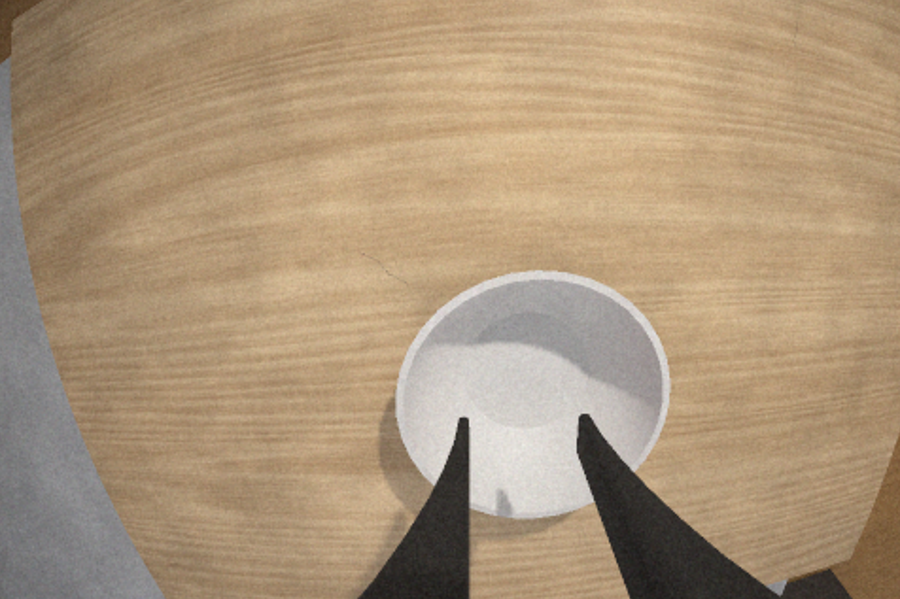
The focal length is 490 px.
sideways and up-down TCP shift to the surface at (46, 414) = 282 millimetres left / 38 millimetres down
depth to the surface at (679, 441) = 236 millimetres
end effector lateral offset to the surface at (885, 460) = 262 millimetres right
